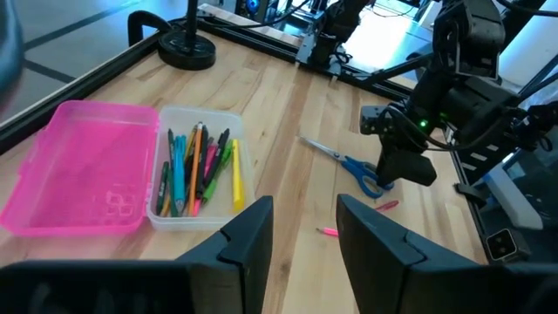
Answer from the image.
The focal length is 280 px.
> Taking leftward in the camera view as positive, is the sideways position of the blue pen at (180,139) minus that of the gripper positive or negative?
positive
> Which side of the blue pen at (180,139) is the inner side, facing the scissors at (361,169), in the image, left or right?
right
